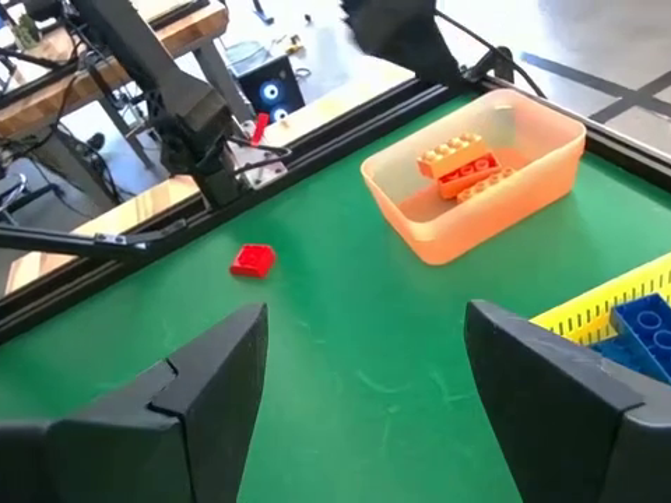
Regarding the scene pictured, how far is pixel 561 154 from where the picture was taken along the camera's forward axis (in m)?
0.40

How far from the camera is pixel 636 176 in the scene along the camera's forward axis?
44.0 centimetres

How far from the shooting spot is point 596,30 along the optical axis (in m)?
2.39

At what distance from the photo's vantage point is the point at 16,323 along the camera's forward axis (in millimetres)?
576

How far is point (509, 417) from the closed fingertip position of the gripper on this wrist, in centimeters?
3.5

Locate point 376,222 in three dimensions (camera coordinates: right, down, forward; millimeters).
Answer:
(46, -32, 510)

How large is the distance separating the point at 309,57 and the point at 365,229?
307.6 centimetres

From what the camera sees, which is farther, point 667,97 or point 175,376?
point 667,97

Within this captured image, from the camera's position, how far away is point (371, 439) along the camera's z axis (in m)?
0.35

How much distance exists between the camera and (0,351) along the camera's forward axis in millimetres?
568

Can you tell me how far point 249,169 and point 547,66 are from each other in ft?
7.28

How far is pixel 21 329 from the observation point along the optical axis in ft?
1.90

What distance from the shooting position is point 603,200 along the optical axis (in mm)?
432

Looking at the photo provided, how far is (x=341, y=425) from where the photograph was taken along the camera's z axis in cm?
36.0

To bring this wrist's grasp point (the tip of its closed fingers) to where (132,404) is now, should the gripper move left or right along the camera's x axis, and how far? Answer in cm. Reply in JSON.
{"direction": "left", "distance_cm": 3.8}

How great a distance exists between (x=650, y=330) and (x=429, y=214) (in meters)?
0.24

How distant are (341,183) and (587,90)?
6.443 ft

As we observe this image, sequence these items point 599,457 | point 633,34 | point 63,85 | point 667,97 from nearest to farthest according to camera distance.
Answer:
point 599,457, point 63,85, point 667,97, point 633,34

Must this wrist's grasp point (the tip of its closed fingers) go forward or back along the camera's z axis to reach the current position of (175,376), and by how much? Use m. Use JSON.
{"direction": "back", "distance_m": 0.040}

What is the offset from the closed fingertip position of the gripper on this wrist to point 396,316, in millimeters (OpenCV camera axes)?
(45, 41, 307)

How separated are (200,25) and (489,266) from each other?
149.5 cm

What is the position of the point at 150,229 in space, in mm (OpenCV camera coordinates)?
(-261, -30, 639)

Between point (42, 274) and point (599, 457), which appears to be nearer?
point (599, 457)

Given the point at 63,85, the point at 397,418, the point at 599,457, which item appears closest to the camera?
the point at 599,457

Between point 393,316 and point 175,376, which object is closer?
point 175,376

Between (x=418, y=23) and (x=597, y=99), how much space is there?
2063 mm

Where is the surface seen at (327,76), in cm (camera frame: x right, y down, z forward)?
(-5.1, -113.6, 295.3)
